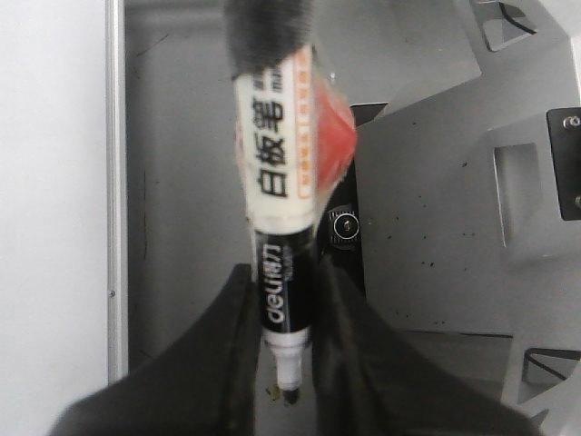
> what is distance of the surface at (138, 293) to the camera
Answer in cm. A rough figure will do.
about 100 cm
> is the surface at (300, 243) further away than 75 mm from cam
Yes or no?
yes
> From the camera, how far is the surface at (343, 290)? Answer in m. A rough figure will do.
about 0.11 m
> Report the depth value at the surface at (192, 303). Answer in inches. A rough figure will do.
about 39 in
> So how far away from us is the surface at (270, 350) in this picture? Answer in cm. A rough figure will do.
about 12 cm
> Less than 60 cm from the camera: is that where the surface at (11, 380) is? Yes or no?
yes
